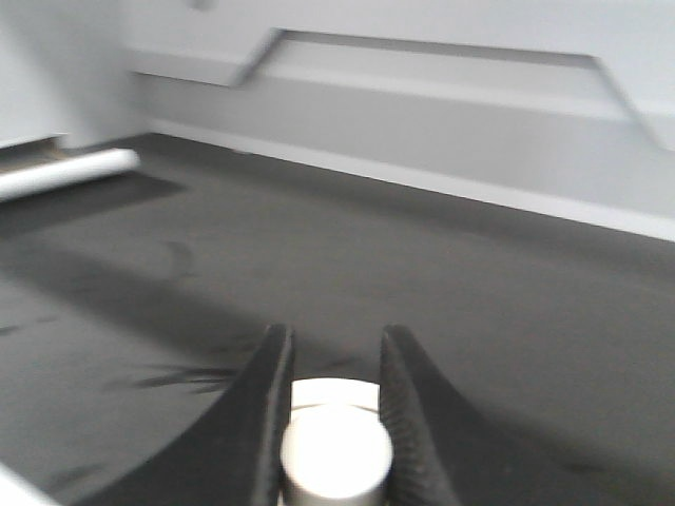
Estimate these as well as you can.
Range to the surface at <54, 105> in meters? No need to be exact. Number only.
0.97
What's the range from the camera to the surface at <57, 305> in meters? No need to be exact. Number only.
0.51
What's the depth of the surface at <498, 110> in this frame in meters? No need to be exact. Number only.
0.79
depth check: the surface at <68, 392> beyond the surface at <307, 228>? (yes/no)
no
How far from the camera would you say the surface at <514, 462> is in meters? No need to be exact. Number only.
0.07
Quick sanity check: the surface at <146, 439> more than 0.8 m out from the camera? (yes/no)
no
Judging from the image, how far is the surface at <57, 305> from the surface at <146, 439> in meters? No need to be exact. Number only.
0.22
